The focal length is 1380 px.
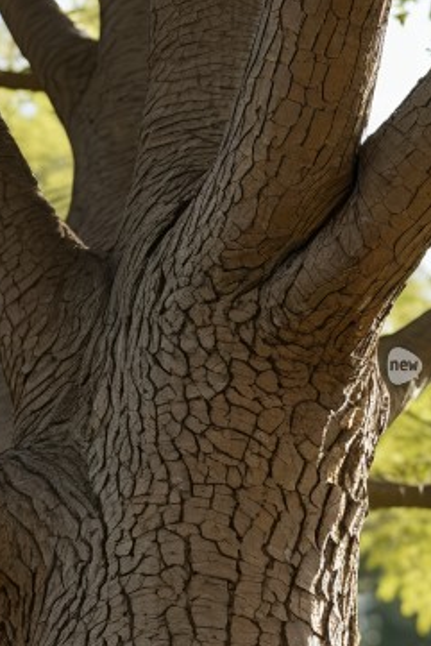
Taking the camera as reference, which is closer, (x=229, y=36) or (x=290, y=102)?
(x=290, y=102)

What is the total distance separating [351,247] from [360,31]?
430 mm

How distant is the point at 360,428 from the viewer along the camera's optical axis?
122 inches

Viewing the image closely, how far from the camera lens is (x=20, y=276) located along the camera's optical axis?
11.7 feet

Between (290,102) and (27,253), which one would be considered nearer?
(290,102)

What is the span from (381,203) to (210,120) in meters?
1.01

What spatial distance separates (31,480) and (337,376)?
0.73m

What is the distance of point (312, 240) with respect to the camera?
2854 mm

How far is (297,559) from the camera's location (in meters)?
2.88

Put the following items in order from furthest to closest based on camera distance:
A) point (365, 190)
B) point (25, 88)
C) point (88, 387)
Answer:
point (25, 88), point (88, 387), point (365, 190)

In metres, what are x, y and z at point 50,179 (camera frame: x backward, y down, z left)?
(-11.11, -1.15, 1.33)

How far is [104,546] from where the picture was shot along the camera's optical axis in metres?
2.91

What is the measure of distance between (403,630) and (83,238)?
2297 cm

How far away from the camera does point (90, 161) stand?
14.0ft

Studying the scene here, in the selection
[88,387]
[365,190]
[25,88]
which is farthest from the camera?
[25,88]

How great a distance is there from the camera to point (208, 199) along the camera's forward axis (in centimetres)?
298

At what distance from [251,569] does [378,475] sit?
294cm

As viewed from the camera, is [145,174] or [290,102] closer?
[290,102]

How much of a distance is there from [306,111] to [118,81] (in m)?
1.72

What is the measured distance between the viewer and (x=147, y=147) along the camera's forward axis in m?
3.65

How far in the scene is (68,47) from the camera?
4550 mm

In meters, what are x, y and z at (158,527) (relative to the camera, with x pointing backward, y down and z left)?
(-2.86, 0.43, 0.12)

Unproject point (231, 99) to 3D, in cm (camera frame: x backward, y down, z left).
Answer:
(-367, -59, -4)
